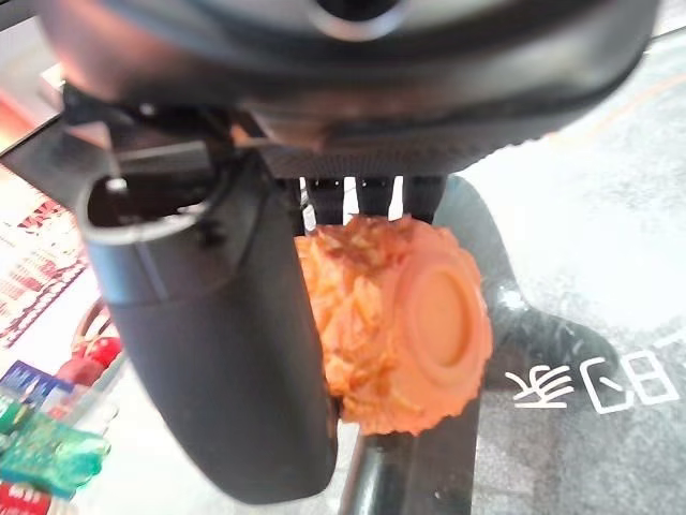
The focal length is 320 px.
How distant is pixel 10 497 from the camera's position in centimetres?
27.3

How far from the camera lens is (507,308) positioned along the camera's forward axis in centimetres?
14.6

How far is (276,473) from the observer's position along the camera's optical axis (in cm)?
6.7

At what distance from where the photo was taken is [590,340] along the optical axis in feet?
0.37

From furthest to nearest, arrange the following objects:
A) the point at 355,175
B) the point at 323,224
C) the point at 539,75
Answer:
the point at 323,224, the point at 355,175, the point at 539,75

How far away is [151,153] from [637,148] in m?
0.20

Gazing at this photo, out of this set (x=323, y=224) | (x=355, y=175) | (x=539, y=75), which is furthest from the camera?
(x=323, y=224)

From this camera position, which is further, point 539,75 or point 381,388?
point 381,388

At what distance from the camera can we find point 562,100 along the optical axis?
0.161ft

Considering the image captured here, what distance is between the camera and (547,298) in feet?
0.44

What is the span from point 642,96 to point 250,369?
8.96 inches

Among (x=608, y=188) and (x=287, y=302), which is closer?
(x=287, y=302)

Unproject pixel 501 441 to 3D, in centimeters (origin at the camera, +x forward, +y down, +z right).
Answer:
(11.5, 6.3, 5.8)

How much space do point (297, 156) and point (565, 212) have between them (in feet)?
0.48

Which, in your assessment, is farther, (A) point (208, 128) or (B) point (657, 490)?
(B) point (657, 490)

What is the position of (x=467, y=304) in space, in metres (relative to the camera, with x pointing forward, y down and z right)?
(0.104, 0.012, 0.042)

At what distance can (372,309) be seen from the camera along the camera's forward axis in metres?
0.09

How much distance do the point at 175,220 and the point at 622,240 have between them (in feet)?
0.52

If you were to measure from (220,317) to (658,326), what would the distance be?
0.13 metres

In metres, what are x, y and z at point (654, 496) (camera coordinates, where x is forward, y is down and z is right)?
(0.079, 0.059, 0.081)

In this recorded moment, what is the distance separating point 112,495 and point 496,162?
43.3 cm

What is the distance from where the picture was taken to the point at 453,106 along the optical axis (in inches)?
1.91

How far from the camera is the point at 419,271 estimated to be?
0.10 metres
